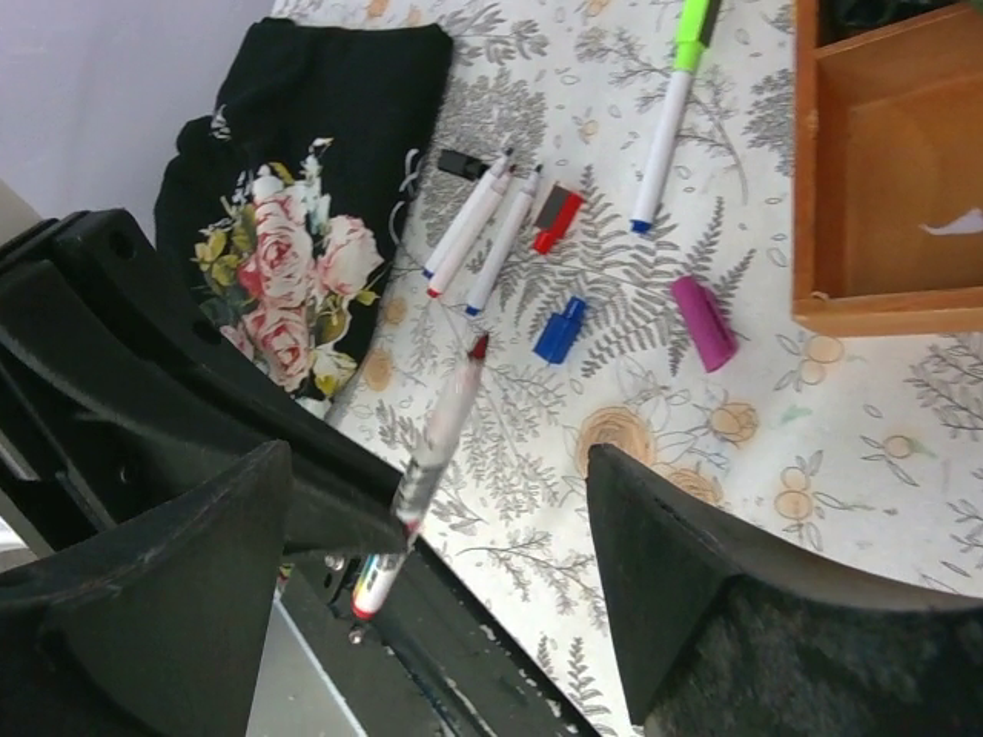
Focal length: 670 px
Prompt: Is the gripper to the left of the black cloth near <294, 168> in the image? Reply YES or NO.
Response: NO.

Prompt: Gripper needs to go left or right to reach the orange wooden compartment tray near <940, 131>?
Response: Right.

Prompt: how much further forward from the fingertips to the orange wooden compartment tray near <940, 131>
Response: Approx. 13.0 centimetres.

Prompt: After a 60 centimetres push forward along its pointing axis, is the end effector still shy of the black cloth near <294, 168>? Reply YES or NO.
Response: NO.

